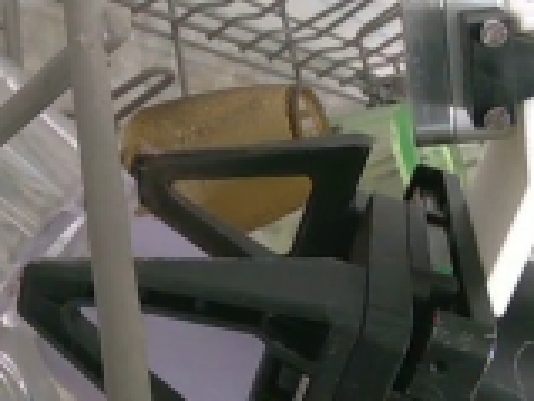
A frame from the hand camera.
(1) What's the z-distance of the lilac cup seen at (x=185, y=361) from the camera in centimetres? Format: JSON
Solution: {"answer_cm": 20.2}
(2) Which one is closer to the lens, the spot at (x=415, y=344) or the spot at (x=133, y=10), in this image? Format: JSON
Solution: {"answer": "spot at (x=415, y=344)"}
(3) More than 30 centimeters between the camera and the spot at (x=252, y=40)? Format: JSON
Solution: {"answer": true}
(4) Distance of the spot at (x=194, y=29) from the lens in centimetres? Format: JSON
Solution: {"answer_cm": 51.9}
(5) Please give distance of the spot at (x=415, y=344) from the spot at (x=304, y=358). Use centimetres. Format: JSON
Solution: {"answer_cm": 2.5}
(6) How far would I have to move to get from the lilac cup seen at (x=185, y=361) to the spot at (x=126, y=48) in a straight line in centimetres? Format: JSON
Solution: {"answer_cm": 30.1}
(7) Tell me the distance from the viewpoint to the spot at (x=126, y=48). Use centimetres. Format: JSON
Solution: {"answer_cm": 46.0}
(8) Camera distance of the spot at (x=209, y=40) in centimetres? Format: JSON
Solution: {"answer_cm": 52.7}
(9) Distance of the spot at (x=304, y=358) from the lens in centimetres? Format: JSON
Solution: {"answer_cm": 14.8}
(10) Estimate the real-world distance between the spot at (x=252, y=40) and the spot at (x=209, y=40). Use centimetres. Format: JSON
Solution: {"answer_cm": 4.6}
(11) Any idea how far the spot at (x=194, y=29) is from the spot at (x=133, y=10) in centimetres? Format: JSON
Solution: {"answer_cm": 5.2}
